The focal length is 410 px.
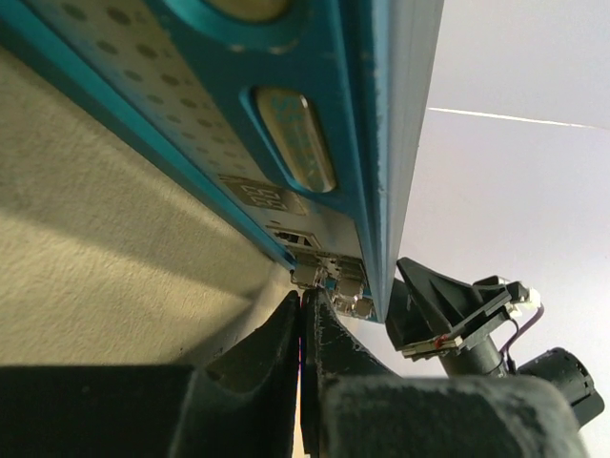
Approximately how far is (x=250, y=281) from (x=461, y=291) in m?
0.317

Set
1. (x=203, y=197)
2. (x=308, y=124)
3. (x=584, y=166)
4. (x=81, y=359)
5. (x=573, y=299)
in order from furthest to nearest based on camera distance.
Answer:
(x=584, y=166), (x=573, y=299), (x=203, y=197), (x=81, y=359), (x=308, y=124)

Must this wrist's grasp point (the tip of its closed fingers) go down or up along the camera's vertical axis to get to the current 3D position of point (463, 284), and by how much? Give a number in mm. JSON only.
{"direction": "down", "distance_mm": 30}

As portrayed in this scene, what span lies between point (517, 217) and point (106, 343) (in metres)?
0.709

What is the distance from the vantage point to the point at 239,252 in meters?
0.124

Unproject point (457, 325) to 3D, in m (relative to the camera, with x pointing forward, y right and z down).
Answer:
(0.365, 0.140, 0.088)

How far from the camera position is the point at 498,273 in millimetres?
641

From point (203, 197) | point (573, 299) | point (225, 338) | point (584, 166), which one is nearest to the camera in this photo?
point (203, 197)

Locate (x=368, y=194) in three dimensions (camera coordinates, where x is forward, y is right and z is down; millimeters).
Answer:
(61, 10, -5)

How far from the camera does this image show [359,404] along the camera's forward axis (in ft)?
0.110

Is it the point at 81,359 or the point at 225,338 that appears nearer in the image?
the point at 81,359

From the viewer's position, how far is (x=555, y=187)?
0.667 m

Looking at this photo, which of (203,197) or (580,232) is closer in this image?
(203,197)

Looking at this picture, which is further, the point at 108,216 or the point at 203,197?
the point at 203,197

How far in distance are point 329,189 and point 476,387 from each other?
1.35 inches

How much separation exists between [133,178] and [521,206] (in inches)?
28.16

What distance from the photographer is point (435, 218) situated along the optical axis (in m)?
0.691

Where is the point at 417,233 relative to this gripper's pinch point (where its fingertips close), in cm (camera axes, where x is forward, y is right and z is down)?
(54.0, 19.2, -1.8)

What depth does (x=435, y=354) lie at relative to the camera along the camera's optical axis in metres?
0.390

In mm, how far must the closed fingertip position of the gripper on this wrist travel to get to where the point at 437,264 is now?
563

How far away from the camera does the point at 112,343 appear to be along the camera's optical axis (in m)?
0.075

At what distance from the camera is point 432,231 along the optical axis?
0.684 metres

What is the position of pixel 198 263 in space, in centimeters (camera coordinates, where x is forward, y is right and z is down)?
(10.1, -2.6, 0.9)

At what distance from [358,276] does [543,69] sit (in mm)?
602

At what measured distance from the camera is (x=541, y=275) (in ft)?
2.056

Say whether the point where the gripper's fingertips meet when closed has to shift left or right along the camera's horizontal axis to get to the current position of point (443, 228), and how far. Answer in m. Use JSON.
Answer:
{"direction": "right", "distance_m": 0.235}

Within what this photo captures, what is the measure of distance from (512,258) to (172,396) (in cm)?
70.3
